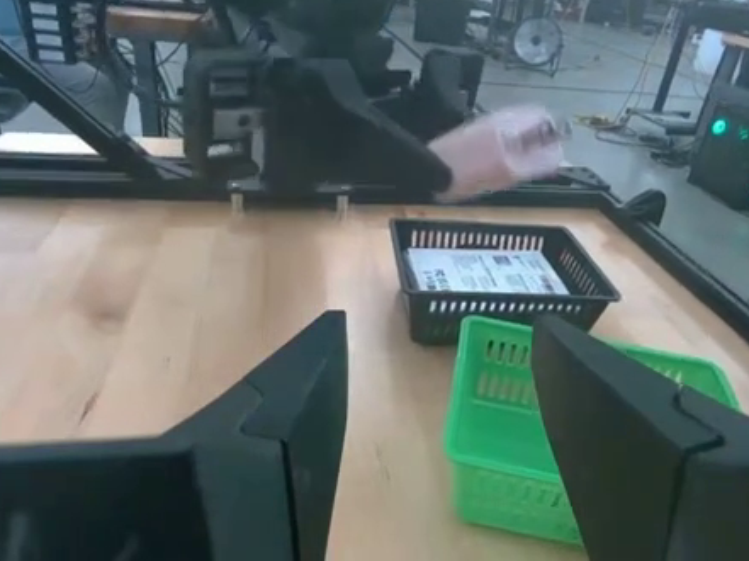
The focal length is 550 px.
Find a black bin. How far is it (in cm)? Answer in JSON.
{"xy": [503, 272], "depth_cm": 43.0}
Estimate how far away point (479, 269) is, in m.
0.431
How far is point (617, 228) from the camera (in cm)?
62.4
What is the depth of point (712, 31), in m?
3.654
